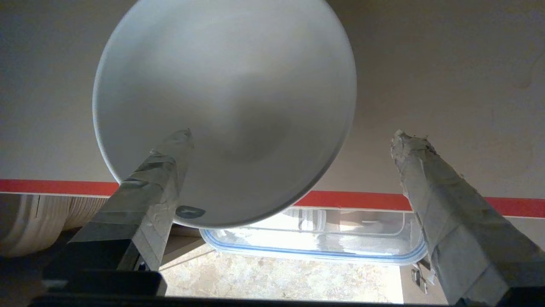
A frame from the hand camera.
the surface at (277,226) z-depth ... 37 centimeters.
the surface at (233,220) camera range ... 11 centimeters.
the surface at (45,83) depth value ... 21 centimeters.
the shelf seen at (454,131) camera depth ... 16 centimeters.
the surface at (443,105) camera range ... 16 centimeters.
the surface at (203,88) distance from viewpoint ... 16 centimeters.
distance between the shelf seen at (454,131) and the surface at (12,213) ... 41 centimeters.
